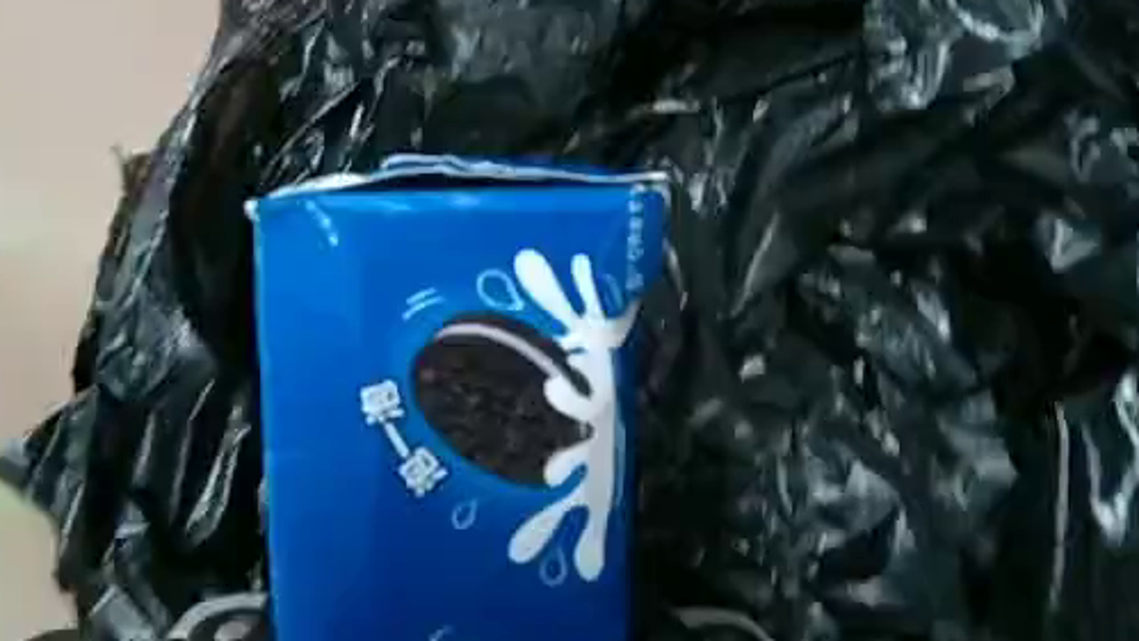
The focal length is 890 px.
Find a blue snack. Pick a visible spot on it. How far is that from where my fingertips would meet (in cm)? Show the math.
Where the fingertips would meet: at (473, 555), depth ≈ 15.6 cm
Blue snack: at (457, 441), depth ≈ 9.1 cm
Ahead = object depth − fingertip depth = 9.1 − 15.6 = -6.5 cm
Right of the fingertips ≈ 0.2 cm
Down from the fingertips ≈ -3.3 cm
Distance = √(ahead² + right² + down²) = √((-6.5)² + 0.2² + (-3.3)²) = 7.3 cm
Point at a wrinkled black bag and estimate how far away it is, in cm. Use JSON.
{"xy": [882, 167], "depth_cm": 18.8}
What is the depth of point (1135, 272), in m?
0.159
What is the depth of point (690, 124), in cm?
22.9
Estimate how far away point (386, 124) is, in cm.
27.3
